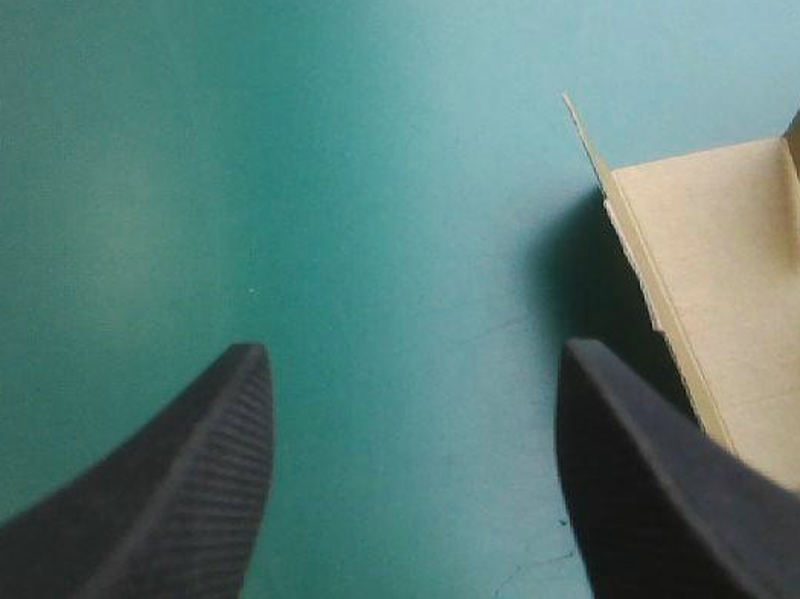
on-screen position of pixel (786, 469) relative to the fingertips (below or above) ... Below.
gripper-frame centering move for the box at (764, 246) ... 18.1 centimeters to the right, then 8.9 centimeters down.
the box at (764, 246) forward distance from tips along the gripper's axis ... 25.1 centimeters.
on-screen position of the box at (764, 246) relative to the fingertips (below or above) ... Above.
